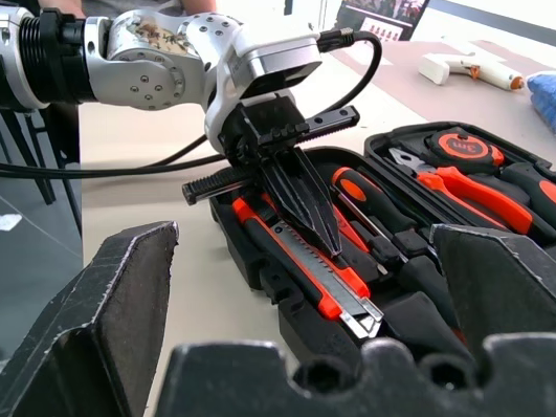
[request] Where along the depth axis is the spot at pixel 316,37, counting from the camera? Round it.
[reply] Roughly 23 cm.
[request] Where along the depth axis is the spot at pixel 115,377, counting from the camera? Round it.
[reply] Roughly 6 cm.
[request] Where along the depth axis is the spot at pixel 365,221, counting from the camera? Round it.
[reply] Roughly 29 cm.
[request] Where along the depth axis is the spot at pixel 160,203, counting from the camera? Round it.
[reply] Roughly 33 cm.
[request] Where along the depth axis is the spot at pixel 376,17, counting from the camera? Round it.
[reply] Roughly 106 cm.
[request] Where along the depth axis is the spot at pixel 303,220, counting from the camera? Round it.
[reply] Roughly 25 cm.
